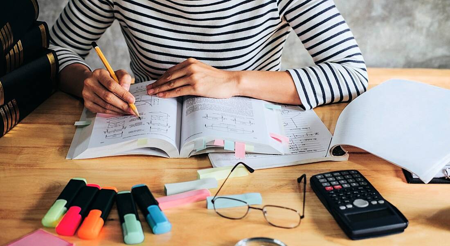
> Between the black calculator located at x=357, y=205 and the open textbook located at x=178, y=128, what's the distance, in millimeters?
351 millimeters
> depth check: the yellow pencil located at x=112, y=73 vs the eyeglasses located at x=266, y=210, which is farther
The yellow pencil
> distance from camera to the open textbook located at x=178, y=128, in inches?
45.0 inches
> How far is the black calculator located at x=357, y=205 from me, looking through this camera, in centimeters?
94.8 centimeters
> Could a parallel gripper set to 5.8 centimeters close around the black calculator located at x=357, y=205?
No
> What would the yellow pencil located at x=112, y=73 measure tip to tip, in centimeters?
16.0 centimeters
